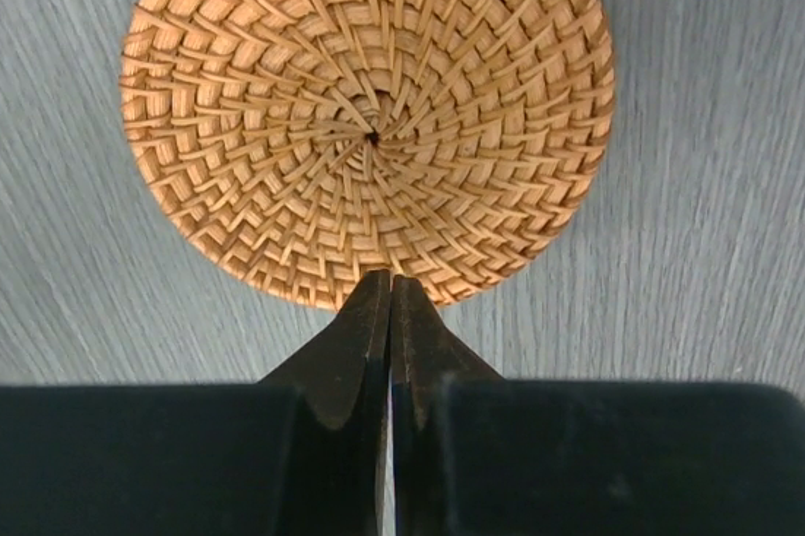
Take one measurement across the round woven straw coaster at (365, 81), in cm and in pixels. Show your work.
Real size ≈ 10.3 cm
Edges: (122, 91), (612, 72)
Apparent size = √((612 − 122)² + (91 − 72)²) = 490 px
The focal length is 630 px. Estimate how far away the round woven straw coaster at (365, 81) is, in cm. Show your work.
Depth = focal length × real size ÷ apparent size = 630 × 10.3 ÷ 490 = 13.2 cm
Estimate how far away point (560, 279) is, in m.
0.173
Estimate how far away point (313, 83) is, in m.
0.134
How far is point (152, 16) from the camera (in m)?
0.122
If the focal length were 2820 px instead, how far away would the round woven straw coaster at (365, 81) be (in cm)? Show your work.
Depth = focal length × real size ÷ apparent size = 2820 × 10.3 ÷ 490 = 59.3 cm
